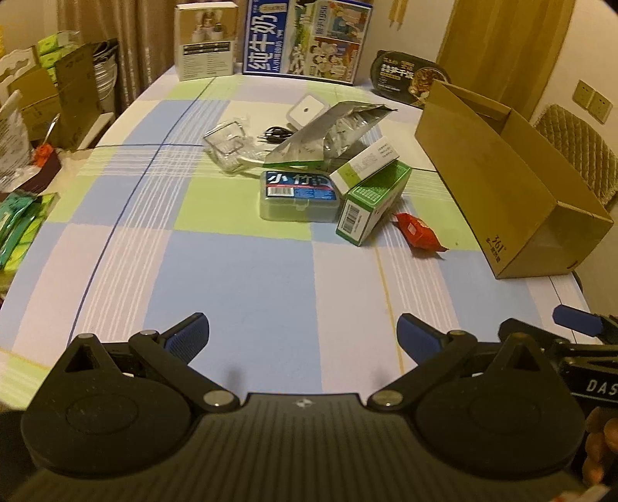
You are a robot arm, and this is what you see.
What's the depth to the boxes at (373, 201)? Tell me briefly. Its depth is about 260mm.
